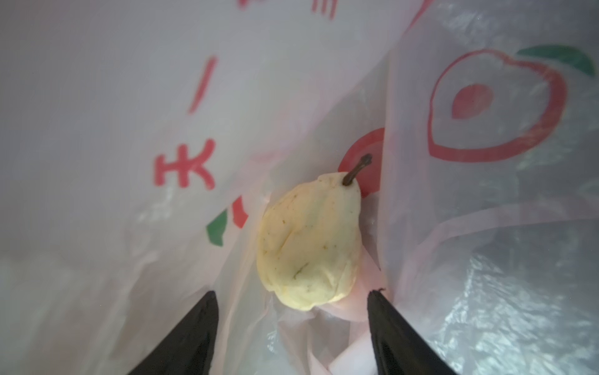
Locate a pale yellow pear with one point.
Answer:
(308,247)

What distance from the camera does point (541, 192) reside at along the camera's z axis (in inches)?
3.57

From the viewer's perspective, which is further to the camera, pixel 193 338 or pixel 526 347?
pixel 526 347

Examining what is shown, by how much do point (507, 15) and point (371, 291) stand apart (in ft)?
0.418

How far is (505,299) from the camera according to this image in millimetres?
102

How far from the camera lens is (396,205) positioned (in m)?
0.128

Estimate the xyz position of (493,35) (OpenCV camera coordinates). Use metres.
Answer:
(0.091, -0.062, 0.095)

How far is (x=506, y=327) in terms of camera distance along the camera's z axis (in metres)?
0.103

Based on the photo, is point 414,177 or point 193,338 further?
point 414,177

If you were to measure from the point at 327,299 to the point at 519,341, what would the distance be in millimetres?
92

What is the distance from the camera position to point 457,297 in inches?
4.51

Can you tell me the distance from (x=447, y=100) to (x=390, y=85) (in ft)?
0.099

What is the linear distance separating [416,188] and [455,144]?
0.093 ft

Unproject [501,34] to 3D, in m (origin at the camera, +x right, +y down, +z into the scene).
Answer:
(0.093, -0.061, 0.094)

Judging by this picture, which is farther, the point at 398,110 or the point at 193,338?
the point at 398,110

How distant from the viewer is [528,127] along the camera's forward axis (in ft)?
0.300

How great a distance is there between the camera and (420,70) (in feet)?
0.369

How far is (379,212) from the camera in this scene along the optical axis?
134 mm
